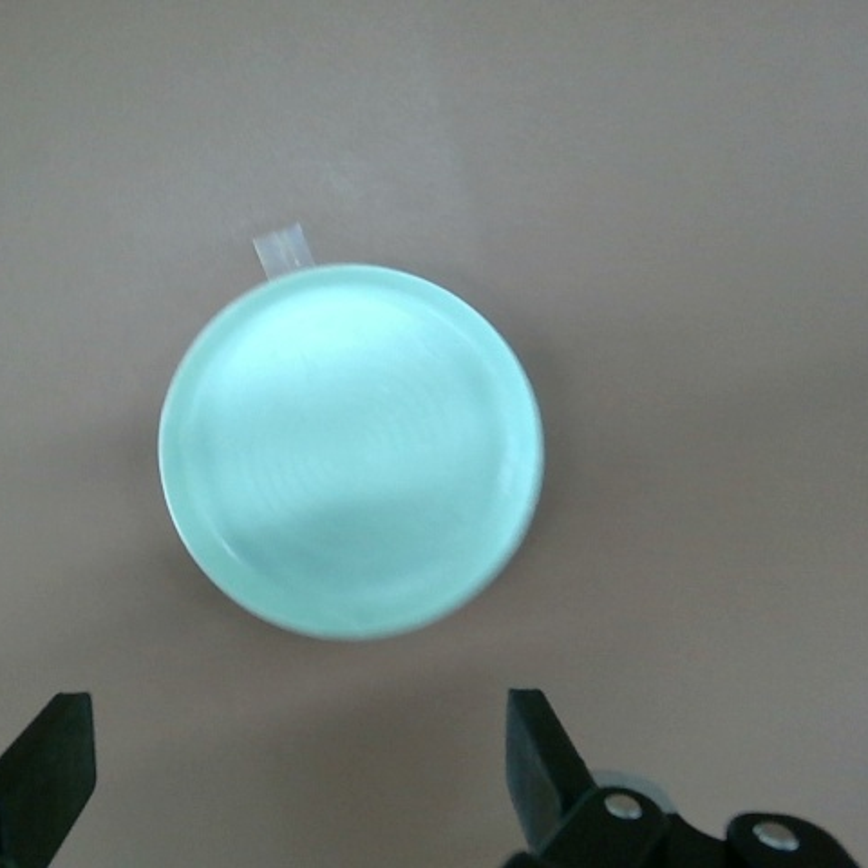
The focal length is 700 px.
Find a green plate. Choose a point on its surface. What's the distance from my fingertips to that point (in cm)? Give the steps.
Where the fingertips would meet: pixel (299, 706), depth ~ 16.4 cm
Green plate: pixel (351, 438), depth ~ 34.8 cm
Ahead = object depth - fingertip depth = 34.8 - 16.4 = 18.4 cm
Right of the fingertips ~ 1.4 cm
Down from the fingertips ~ -6.4 cm
Total distance = sqrt(ahead**2 + right**2 + down**2) = sqrt(18.4**2 + 1.4**2 + (-6.4)**2) = 19.5 cm
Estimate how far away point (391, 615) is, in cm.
36.9
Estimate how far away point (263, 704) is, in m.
0.381
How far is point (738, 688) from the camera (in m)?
0.385
